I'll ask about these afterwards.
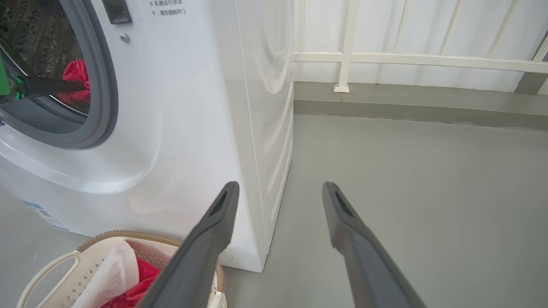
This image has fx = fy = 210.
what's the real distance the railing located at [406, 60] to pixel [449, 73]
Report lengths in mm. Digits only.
329
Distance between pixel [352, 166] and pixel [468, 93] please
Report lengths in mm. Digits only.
814
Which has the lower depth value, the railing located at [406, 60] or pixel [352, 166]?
pixel [352, 166]
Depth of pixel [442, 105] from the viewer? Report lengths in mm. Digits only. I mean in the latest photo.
899
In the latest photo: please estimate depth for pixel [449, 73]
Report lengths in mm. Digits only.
981
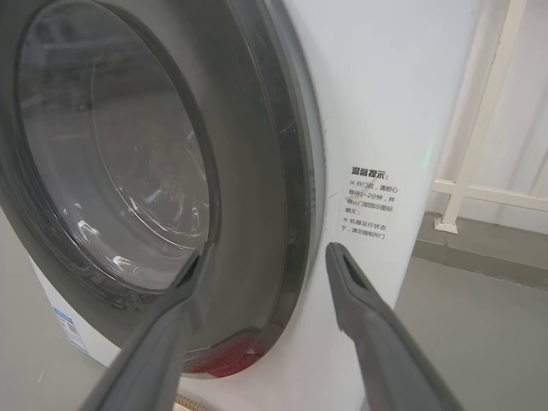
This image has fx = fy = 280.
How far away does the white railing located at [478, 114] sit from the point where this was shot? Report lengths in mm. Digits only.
817
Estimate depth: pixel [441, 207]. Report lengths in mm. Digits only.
998
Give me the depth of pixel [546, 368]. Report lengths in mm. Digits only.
606
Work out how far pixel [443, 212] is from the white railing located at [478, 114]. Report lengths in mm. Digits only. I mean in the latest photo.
326
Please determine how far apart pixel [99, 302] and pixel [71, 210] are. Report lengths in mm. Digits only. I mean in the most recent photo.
133
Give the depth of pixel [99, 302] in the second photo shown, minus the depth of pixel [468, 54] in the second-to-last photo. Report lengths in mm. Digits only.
-504
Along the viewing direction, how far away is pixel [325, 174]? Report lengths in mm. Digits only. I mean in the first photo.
672
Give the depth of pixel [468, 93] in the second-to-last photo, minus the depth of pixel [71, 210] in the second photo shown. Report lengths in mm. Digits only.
600
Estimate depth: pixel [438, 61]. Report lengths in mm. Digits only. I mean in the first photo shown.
827
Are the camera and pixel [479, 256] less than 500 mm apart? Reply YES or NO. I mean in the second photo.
NO
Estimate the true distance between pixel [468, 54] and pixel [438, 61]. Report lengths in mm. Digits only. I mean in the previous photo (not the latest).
188
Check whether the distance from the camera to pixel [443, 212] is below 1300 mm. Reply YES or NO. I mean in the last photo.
YES
